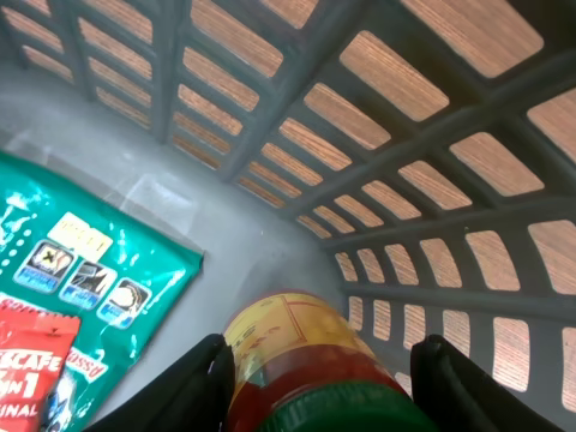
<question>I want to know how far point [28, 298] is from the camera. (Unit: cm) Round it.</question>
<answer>17</answer>
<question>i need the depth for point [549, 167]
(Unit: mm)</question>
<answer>81</answer>
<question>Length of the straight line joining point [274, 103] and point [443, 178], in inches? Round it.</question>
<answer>2</answer>
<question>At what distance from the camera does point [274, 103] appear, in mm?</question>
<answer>113</answer>
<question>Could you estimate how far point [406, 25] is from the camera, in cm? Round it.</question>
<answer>7</answer>
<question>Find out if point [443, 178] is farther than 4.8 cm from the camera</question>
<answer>yes</answer>
